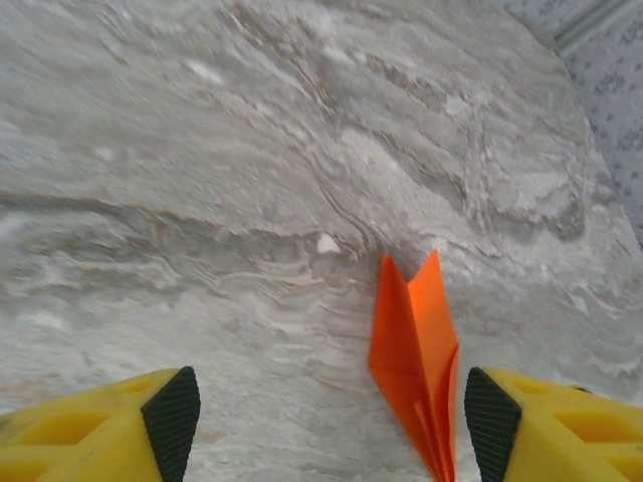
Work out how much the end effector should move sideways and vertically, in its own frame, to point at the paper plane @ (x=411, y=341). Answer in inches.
right: 2.6 in, then down: 5.6 in

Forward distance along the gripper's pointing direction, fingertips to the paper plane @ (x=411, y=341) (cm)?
18.9 cm

